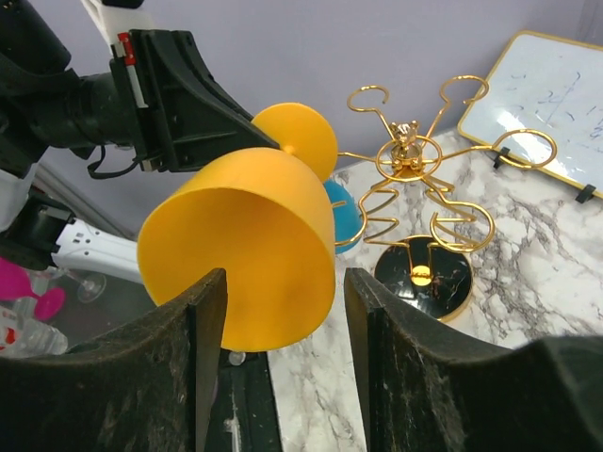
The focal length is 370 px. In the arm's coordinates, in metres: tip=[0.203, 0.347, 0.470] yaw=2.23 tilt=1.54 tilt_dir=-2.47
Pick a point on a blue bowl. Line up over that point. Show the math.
Blue bowl: pixel (349, 221)
Spot straight below the gripper: (300, 296)
Gap right in the image ~ 0.003 m
Gap up in the image ~ 0.228 m
Image right, in the arm's axes = (cos(yaw), sin(yaw)) = (cos(2.23), sin(2.23)) = (-0.612, 0.790)
Image up, in the arm's axes = (-sin(yaw), cos(yaw)) = (-0.790, -0.612)
Move = gap right * image right + gap up * image up = 0.003 * (-0.612, 0.790) + 0.228 * (-0.790, -0.612) = (-0.182, -0.137) m
Goal = tip + move = (0.203, 0.347) + (-0.182, -0.137) = (0.021, 0.210) m
Length of the move = sqrt((-0.182)**2 + (-0.137)**2) = 0.228 m
Already lined up (within 0.02 m)? 0.228 >= 0.02, so no
